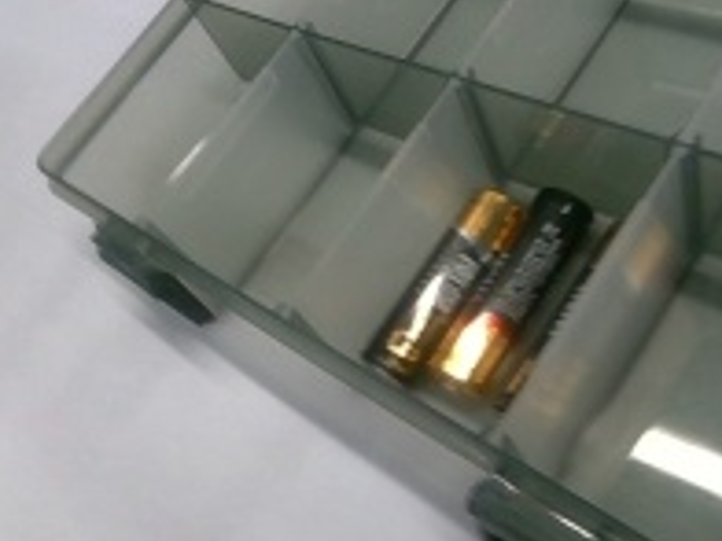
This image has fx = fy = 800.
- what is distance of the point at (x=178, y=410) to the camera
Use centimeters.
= 20.6
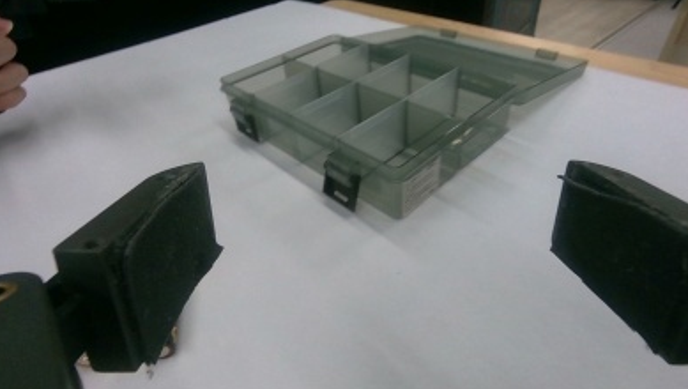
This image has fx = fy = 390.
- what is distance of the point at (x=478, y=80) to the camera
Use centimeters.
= 28.1
